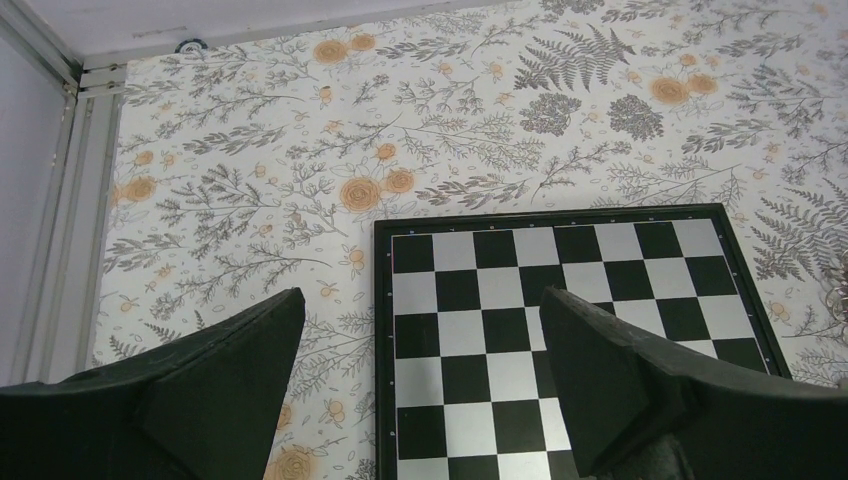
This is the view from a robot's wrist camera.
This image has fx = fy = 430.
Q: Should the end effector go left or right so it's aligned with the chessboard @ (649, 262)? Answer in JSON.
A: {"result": "right"}
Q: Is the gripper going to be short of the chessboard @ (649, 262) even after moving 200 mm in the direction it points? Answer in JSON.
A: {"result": false}
